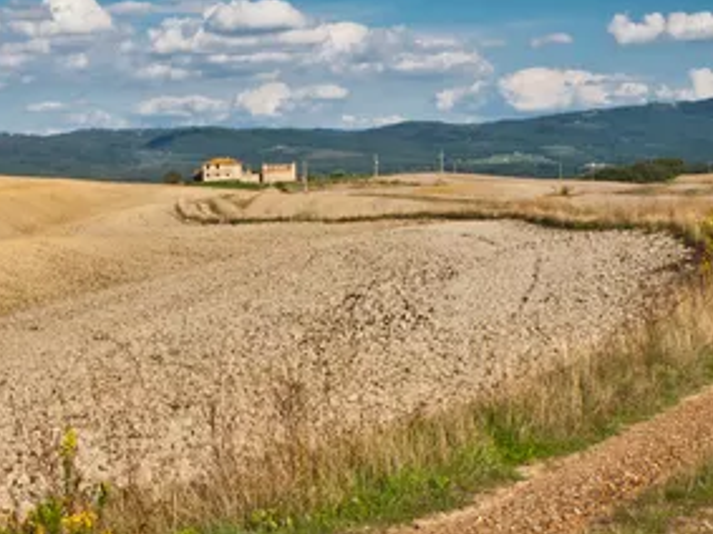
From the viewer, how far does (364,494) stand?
37.8 ft

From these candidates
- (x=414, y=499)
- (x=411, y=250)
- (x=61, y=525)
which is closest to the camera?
(x=61, y=525)

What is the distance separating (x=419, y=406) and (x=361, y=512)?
19.1ft

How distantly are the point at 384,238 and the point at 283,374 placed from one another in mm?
28705

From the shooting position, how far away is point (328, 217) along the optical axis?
72.5m

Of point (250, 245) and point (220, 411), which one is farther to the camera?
point (250, 245)

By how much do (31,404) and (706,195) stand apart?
6565cm

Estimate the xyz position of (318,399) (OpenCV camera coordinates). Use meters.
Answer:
(-0.69, 2.36, 19.03)

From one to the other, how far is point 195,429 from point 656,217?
1394 inches

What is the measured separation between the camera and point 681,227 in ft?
144

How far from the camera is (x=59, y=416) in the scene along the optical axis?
2209cm

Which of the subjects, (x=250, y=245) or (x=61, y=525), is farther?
(x=250, y=245)

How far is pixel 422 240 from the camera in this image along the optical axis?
163 ft

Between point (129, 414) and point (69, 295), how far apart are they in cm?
3038

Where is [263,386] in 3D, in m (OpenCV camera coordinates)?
(-1.96, 2.50, 22.15)

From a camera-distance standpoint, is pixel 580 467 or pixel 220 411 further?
pixel 220 411

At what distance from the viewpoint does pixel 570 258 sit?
136ft

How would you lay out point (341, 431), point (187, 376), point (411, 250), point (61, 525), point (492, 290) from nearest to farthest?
1. point (61, 525)
2. point (341, 431)
3. point (187, 376)
4. point (492, 290)
5. point (411, 250)

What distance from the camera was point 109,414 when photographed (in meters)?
21.5

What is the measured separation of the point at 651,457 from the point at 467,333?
47.0ft

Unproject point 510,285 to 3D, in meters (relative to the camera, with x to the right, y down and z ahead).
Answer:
(5.09, 0.62, 35.60)

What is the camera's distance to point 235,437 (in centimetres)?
1646

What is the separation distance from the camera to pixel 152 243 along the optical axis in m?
65.4
